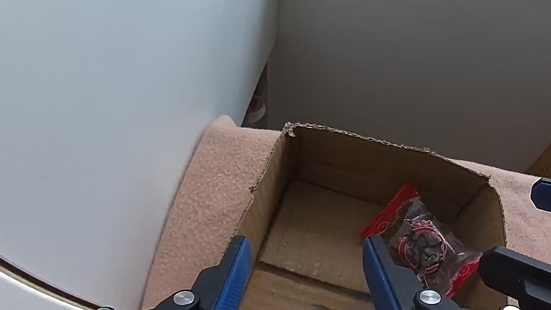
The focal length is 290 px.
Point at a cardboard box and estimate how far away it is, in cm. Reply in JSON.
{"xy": [324, 183], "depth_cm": 23.2}
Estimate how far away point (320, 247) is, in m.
0.203
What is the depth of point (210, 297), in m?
0.077
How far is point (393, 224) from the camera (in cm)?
19.8
